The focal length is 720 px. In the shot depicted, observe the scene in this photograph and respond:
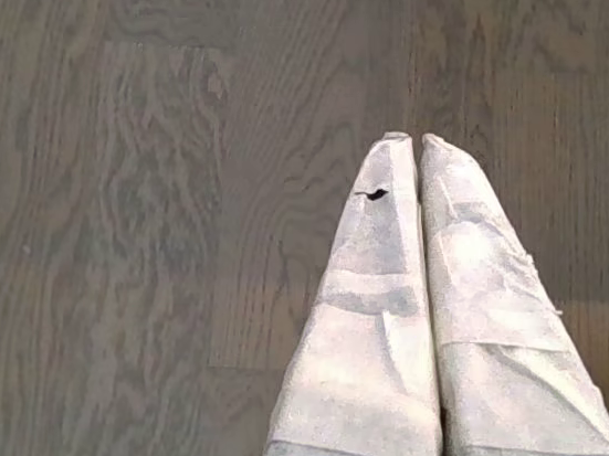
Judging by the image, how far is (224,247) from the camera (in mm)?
694

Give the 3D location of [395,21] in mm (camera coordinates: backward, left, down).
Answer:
(-714, -92, -209)

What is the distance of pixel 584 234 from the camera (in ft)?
2.270

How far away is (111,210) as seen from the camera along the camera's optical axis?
27.50 inches

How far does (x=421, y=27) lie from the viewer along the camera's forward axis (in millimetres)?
714

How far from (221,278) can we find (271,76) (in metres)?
0.204

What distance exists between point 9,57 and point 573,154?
56.5 cm

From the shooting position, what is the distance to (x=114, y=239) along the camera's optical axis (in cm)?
69.6

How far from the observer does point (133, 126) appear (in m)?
0.707

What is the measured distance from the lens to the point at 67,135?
2.316 feet

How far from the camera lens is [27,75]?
71.2cm

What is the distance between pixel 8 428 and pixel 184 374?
0.544ft

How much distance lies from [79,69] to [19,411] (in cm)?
32.9

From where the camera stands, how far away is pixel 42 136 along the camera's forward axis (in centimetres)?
70.6

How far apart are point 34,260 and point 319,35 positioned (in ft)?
1.149

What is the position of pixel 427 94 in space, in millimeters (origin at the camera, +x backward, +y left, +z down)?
(-707, -123, -134)

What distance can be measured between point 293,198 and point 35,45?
0.296 m

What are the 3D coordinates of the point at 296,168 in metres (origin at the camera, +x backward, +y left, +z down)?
(-0.702, 0.007, -0.059)
